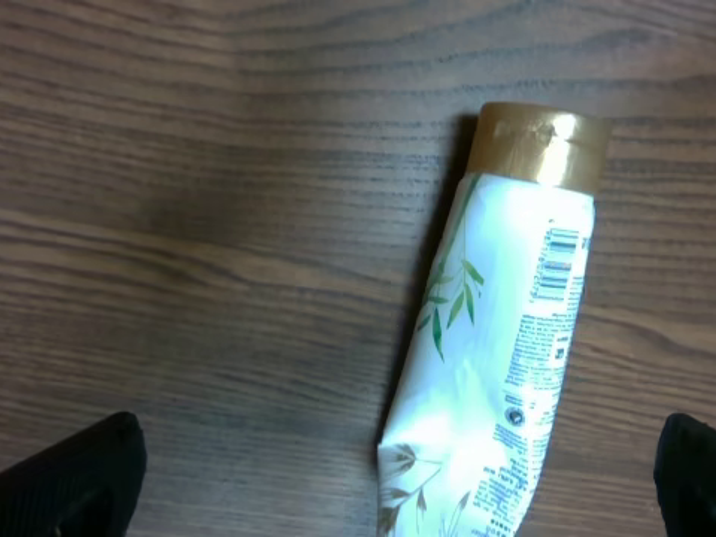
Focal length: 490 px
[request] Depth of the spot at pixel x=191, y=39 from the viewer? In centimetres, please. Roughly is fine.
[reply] The spot at pixel x=191, y=39 sits 19 cm from the camera.
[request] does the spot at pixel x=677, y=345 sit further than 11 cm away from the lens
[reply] yes
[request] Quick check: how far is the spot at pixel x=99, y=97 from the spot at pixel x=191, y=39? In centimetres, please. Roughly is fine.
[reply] distance from the spot at pixel x=99, y=97 to the spot at pixel x=191, y=39 is roughly 4 cm
